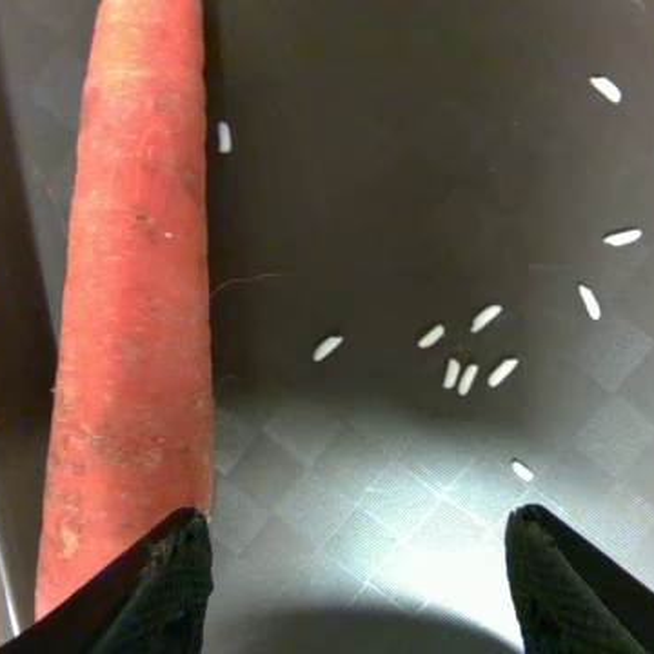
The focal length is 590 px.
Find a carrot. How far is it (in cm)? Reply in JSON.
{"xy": [129, 453], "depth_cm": 9.6}
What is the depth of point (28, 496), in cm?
12.0
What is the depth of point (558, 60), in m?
0.106
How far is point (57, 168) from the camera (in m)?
0.112
